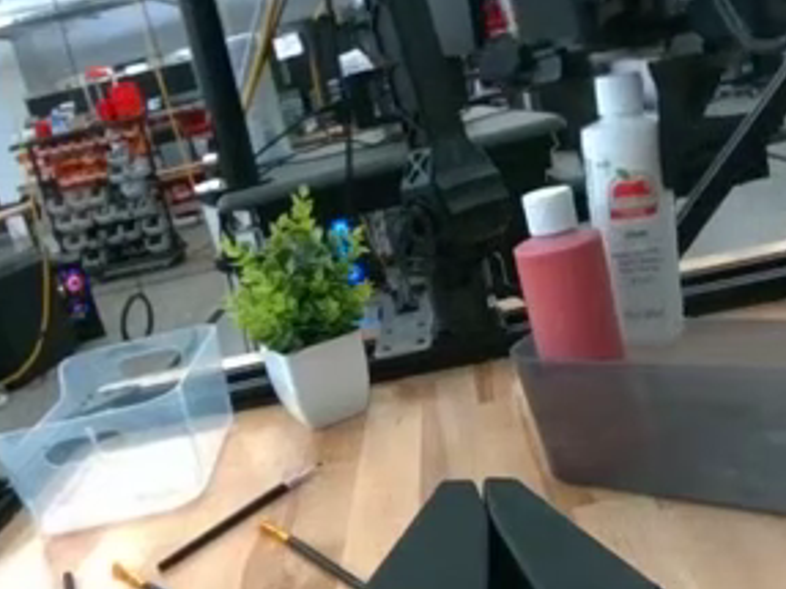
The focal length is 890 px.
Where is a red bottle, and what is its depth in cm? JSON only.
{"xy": [560, 256], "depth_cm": 49.9}
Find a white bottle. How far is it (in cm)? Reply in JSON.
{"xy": [631, 204], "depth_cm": 52.2}
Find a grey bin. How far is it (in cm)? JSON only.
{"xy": [749, 417], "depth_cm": 43.9}
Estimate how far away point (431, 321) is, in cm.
77.8
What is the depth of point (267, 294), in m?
0.676
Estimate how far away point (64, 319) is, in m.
4.169
